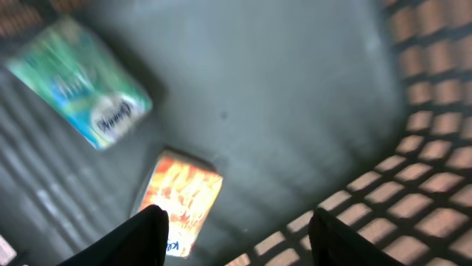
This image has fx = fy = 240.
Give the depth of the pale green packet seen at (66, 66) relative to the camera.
5.9 inches

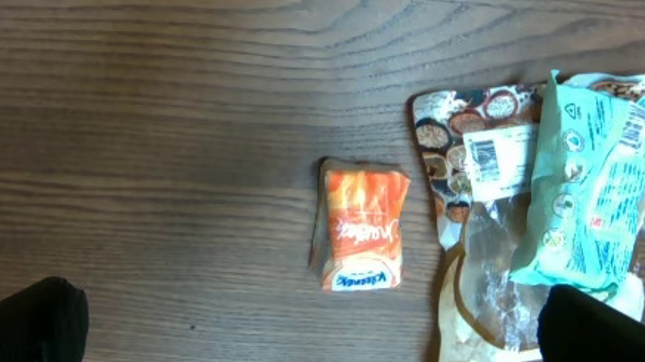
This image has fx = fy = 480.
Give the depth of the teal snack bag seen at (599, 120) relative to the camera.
10.3 inches

